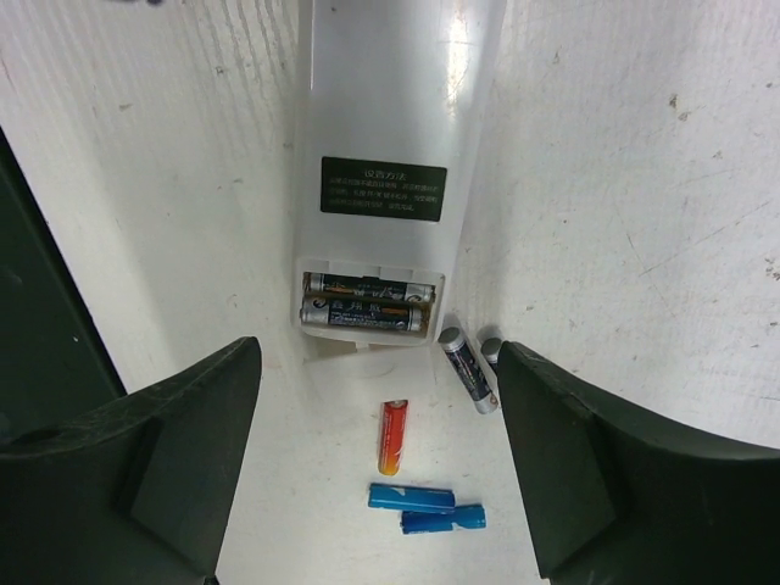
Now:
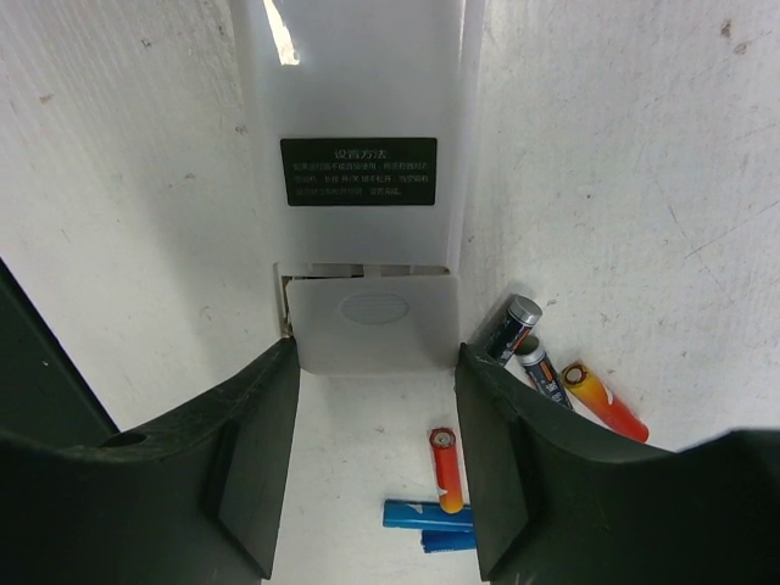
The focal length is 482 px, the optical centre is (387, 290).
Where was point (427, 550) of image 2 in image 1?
[405, 531]
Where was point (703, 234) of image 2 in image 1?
[653, 258]
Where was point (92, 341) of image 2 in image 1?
[123, 321]
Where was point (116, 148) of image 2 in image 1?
[177, 152]
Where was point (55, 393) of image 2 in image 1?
[79, 368]
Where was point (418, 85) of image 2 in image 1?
[442, 125]
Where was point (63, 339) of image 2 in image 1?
[97, 317]
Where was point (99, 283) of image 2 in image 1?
[140, 268]
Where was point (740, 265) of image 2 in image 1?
[681, 285]
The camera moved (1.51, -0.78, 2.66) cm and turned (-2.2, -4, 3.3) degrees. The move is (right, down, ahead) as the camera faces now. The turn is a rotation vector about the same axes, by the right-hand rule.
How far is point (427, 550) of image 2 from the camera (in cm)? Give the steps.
In image 1: (405, 531)
Lens distortion: small
Corrected for the turn = (405, 531) rotated by (2.2, 4, -3.3) degrees = (451, 507)
Parallax in y = 507 - 550 = -43 px
Pixels from centre = 507 - 290 = 217 px
Depth = (focal length · move down - pixels from centre · move ahead) / parallax = (482 · (-0.78) - 217 · 2.66) / (-43) = (-375.96 - 577.22) / (-43) = -953.18 / (-43) = 22.2 cm
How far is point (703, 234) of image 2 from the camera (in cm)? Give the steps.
In image 1: (653, 258)
Lens distortion: small
Corrected for the turn = (653, 258) rotated by (2.2, 4, -3.3) degrees = (697, 221)
Parallax in y = 221 - 234 = -13 px
Pixels from centre = 221 - 290 = -69 px
Depth = (focal length · move down - pixels from centre · move ahead) / parallax = (482 · (-0.78) - (-69) · 2.66) / (-13) = (-375.96 - (-183.54)) / (-13) = -192.42 / (-13) = 14.8 cm
